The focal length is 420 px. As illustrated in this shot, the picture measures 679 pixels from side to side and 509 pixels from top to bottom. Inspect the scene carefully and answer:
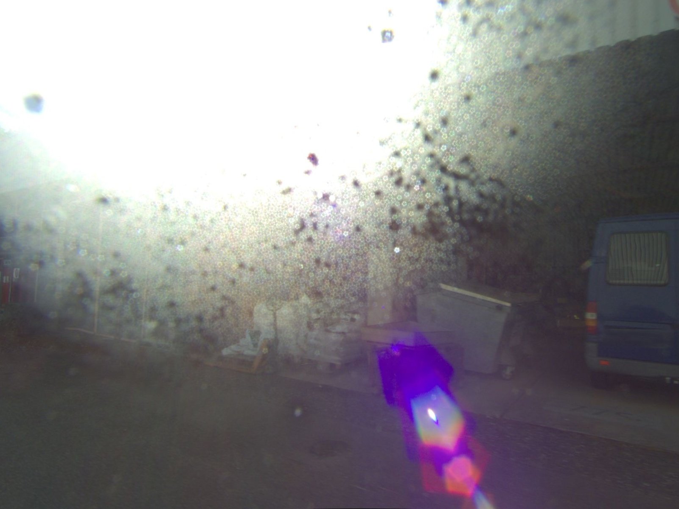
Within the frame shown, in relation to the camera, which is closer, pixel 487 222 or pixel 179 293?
pixel 179 293

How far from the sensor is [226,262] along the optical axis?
28.9ft

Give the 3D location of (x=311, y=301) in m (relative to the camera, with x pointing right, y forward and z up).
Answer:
(-0.52, 7.85, -0.85)

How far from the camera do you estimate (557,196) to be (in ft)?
47.1

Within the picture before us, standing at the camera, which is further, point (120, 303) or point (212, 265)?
point (120, 303)

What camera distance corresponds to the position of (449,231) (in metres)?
20.0

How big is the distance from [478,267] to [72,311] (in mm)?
10611

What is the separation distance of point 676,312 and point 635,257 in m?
3.48

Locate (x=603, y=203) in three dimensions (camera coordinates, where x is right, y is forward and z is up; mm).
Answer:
(9493, 14559, 1771)

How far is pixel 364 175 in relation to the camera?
14.1m

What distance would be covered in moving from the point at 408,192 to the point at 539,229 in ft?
22.3

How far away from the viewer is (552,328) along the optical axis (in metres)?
10.7

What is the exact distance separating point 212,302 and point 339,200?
952cm

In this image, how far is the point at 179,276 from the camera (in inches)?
448

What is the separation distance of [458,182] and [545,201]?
12.1ft

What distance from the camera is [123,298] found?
958 cm

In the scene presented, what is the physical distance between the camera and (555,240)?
17.3m

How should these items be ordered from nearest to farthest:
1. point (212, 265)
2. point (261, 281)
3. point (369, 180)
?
point (261, 281), point (212, 265), point (369, 180)

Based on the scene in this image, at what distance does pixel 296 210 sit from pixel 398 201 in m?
5.42

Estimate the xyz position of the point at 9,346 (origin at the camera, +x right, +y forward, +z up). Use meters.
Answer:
(-6.65, 8.73, -1.79)

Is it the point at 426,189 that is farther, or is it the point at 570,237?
the point at 570,237

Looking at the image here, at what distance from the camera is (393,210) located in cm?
1819

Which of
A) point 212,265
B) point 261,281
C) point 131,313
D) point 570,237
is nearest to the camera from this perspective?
point 261,281
